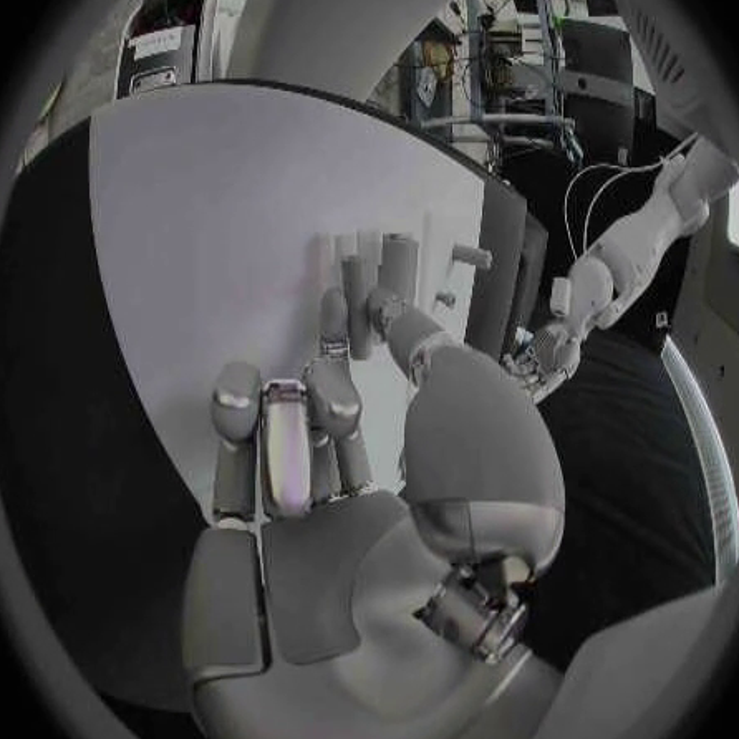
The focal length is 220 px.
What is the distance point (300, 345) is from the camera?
137mm

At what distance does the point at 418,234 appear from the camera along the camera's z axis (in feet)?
0.60

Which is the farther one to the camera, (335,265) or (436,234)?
(436,234)

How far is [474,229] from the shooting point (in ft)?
0.88

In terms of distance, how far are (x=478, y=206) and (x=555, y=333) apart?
24.7cm

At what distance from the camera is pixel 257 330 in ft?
0.37

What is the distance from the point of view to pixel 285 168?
94 millimetres

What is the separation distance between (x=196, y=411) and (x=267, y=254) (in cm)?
7.9

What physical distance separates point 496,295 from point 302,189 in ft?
1.56

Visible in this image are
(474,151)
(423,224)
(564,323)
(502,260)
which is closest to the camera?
(423,224)

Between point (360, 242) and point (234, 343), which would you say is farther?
point (360, 242)

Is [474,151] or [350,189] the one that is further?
[474,151]

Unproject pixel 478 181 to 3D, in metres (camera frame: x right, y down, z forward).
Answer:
(0.148, -0.206, 0.240)

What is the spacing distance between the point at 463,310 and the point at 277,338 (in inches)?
10.91

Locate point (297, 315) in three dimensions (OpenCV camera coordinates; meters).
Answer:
(-0.044, -0.026, 0.129)

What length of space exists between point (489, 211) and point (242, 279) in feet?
1.21

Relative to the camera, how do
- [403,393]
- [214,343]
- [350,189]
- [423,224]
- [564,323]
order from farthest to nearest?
[564,323]
[403,393]
[423,224]
[350,189]
[214,343]

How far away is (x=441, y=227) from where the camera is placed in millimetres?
205

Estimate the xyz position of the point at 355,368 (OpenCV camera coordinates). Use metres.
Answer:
(-0.011, -0.001, 0.180)

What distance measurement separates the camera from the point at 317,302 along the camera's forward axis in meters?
0.14

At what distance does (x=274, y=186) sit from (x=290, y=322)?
6.3 centimetres

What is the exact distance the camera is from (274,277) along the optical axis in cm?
11.1

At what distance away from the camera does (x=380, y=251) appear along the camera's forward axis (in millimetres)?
159
